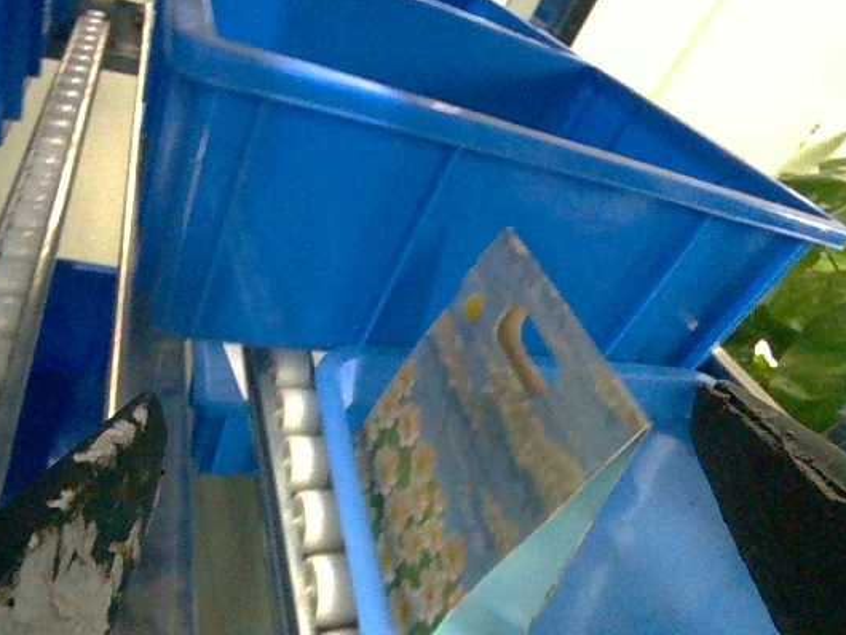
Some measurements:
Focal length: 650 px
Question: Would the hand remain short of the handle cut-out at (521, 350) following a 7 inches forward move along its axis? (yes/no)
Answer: no

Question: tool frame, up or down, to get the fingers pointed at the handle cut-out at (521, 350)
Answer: down

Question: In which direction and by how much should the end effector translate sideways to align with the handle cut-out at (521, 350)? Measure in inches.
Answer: 2 inches right

